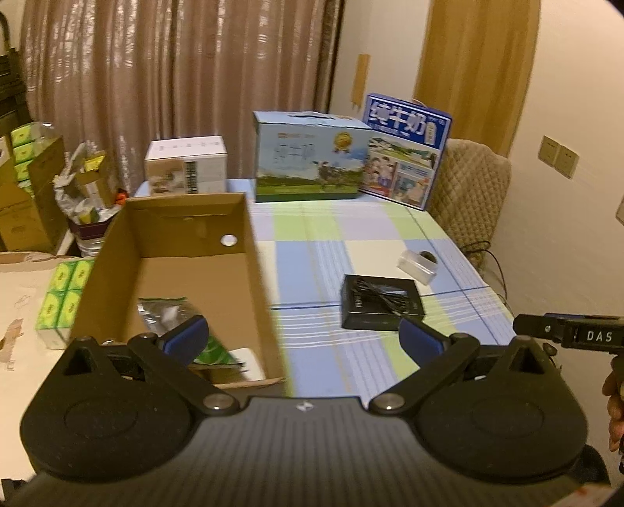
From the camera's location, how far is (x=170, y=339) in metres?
0.10

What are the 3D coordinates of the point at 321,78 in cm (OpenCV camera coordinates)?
(8.8, -90.0, 136.0)

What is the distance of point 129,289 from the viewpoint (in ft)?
1.35

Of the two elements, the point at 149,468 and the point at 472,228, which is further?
the point at 472,228

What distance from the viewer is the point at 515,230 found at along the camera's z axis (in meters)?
0.92

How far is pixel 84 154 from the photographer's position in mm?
923

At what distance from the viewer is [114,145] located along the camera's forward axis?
1.34 m

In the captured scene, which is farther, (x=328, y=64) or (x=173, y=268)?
(x=328, y=64)

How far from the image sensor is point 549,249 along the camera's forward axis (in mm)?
754

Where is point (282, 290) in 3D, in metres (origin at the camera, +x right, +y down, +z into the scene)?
(-0.037, 0.072, 0.488)

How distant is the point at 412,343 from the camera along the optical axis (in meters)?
0.12

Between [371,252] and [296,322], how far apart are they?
246mm

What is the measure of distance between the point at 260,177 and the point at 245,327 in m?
0.38

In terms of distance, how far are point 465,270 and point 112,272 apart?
0.68 metres

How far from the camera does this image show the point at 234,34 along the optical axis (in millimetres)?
1159

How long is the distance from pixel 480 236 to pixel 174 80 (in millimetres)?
1595

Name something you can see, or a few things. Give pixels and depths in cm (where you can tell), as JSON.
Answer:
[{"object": "silver-green snack bag", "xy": [168, 312], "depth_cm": 34.2}, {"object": "checked tablecloth", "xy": [335, 242], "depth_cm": 61.6}, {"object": "white box", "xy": [186, 166], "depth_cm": 58.2}, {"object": "coiled cable", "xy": [383, 298]}, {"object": "open cardboard box", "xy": [250, 250]}]

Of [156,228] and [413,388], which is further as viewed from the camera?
[156,228]
